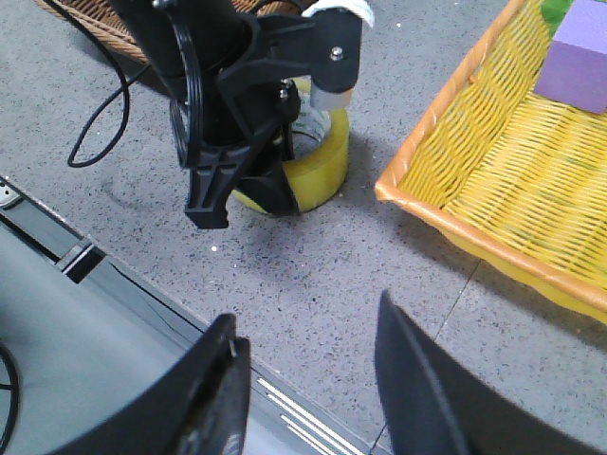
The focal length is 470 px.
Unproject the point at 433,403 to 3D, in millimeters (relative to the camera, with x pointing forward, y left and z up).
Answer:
(73, -21, -29)

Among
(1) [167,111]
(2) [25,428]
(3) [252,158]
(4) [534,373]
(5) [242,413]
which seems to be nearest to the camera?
(5) [242,413]

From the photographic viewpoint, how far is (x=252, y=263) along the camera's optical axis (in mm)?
365

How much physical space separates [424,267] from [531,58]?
22.6 centimetres

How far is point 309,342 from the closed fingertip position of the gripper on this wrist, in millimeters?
218

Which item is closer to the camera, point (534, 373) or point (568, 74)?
point (534, 373)

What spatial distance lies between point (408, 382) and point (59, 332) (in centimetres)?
138.4

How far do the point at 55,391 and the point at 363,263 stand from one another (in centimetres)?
113.3

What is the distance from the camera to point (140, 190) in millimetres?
413

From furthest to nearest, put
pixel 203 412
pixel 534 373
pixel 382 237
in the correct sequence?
pixel 382 237
pixel 534 373
pixel 203 412

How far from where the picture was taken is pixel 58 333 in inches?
49.79

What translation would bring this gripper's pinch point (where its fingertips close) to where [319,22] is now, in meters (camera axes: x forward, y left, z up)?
(0.125, -0.007, 0.132)

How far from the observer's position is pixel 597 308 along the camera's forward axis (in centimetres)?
25.6

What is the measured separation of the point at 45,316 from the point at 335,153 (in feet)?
4.035

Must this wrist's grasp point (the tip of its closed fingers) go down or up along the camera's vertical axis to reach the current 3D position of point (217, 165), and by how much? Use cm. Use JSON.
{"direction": "up", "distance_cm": 6.2}

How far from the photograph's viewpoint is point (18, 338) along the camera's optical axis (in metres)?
1.268

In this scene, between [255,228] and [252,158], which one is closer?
[252,158]

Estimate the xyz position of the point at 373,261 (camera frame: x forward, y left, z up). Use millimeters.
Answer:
(357, -56, -34)

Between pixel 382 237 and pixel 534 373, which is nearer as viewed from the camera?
pixel 534 373

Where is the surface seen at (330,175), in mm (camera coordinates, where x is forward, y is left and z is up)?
(360, -23, 32)

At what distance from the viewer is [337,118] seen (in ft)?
1.224

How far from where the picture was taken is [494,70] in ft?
1.291

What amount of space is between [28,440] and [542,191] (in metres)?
1.260

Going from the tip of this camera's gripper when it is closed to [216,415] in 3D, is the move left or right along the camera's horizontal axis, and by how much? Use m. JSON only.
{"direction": "left", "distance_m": 0.018}

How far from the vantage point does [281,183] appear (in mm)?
315

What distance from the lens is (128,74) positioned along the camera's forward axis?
497 mm

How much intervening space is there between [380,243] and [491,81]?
167mm
